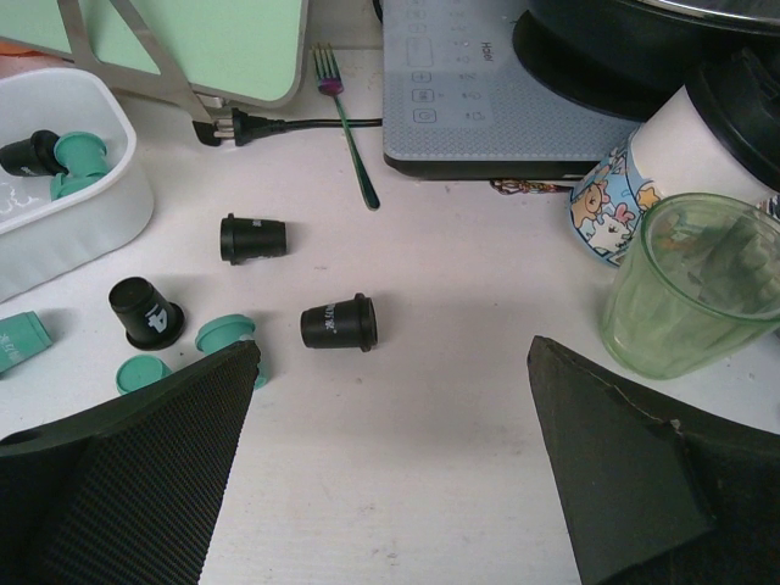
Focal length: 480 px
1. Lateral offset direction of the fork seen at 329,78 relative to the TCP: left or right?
left
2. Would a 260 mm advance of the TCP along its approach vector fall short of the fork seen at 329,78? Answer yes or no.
yes
